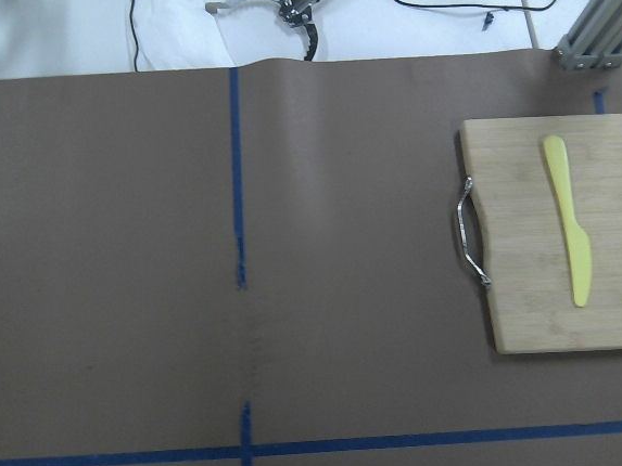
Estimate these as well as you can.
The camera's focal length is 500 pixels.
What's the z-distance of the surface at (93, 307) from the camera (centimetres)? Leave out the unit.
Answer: 48.7
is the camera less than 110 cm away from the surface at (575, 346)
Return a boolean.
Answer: True
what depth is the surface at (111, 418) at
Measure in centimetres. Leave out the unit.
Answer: 45.5
